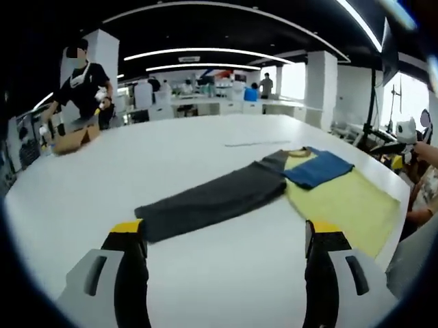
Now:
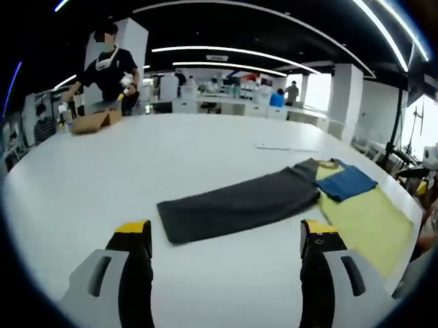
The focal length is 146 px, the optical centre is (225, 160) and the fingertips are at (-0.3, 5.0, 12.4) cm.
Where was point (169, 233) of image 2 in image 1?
[149, 233]
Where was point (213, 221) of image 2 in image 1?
[186, 218]
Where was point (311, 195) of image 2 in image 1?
[276, 185]
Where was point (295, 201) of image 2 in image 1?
[261, 193]
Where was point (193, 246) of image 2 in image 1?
[170, 242]
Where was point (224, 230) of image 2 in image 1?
[196, 226]
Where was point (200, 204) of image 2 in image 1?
[173, 205]
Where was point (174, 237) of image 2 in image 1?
[155, 236]
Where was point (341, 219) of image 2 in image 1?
[310, 205]
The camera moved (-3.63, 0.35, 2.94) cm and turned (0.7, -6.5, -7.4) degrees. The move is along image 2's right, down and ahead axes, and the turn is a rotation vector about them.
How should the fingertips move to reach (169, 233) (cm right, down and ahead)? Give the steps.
Match in image 1: (149, 233)
Lens distortion: too large to triangulate
Depth ≈ 17.4 cm
Right of the camera ≈ -7.9 cm
Down from the camera ≈ 10.2 cm
Offset = (right, down, depth) - fingertips = (-7.9, 10.2, 17.4) - (-0.3, 5.0, 12.4) = (-7.6, 5.2, 5.0) cm
Between the fingers? no
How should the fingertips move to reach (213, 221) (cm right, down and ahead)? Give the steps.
Match in image 1: (186, 218)
Lens distortion: too large to triangulate
Depth ≈ 20.5 cm
Right of the camera ≈ -1.7 cm
Down from the camera ≈ 9.0 cm
Offset = (right, down, depth) - fingertips = (-1.7, 9.0, 20.5) - (-0.3, 5.0, 12.4) = (-1.4, 4.0, 8.1) cm
Between the fingers? no
